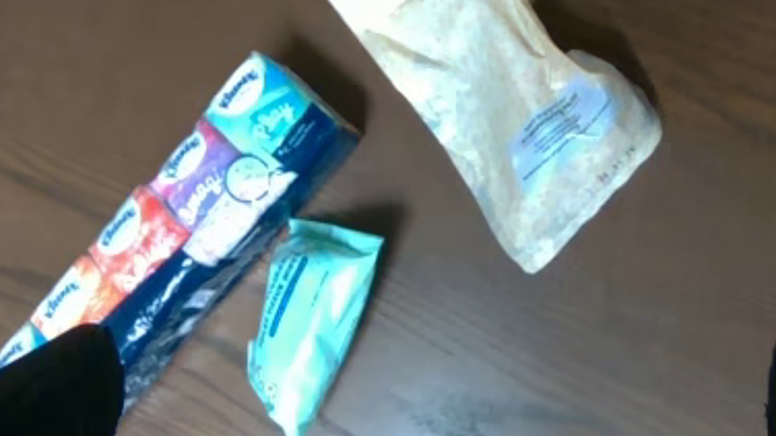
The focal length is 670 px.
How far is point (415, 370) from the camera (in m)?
0.402
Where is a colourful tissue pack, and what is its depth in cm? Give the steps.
Position in the image: (199, 220)
Edge pixels: (122, 207), (224, 294)
Size in pixels = √((224 - 122)² + (294 - 207)²) = 134 px
Physical size ≈ 8.2 cm
Depth = focal length × physical size / size in pixels = 670 × 8.2 / 134 = 41.0 cm
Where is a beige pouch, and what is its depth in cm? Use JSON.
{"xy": [543, 125], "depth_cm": 36.1}
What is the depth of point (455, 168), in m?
0.417
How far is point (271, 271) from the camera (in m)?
0.392
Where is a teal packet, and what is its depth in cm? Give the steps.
Position in the image: (322, 261)
Edge pixels: (278, 422), (334, 225)
Size in pixels = √((334 - 278)² + (422 - 225)²) = 205 px
Physical size ≈ 11.3 cm
Depth = focal length × physical size / size in pixels = 670 × 11.3 / 205 = 36.9 cm
